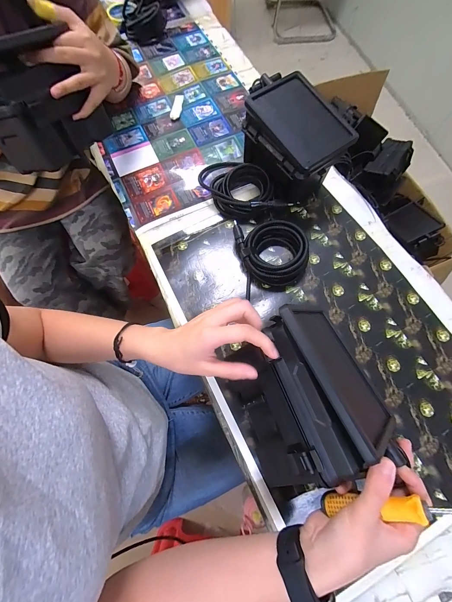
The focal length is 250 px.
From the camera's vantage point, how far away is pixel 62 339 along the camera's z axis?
0.34m

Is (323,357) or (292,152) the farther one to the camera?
(292,152)

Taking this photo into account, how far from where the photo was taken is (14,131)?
0.34 meters

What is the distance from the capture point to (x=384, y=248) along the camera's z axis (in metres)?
0.47

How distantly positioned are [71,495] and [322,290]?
42.4 cm

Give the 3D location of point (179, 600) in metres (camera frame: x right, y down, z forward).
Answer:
(-0.047, 0.297, 0.249)

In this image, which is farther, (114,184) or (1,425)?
(114,184)

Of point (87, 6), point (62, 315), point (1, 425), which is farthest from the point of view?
point (87, 6)

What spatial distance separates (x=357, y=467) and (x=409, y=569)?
0.21 metres

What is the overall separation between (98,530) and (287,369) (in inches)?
8.86

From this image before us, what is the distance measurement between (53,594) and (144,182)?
582 mm

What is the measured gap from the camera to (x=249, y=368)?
277 mm

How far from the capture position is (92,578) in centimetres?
19.7

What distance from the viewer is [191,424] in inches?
21.29

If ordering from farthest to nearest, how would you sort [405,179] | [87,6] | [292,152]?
[405,179] > [87,6] > [292,152]

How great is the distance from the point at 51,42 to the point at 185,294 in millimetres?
393

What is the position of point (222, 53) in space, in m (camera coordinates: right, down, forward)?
(-0.008, -0.645, 0.653)

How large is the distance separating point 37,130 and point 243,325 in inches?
15.40

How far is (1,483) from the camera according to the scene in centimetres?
16.2

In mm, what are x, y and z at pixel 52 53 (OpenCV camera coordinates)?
(-236, -336, 341)

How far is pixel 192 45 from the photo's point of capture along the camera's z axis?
0.66 metres

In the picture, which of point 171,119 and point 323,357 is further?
point 171,119

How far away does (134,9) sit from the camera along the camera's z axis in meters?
0.67
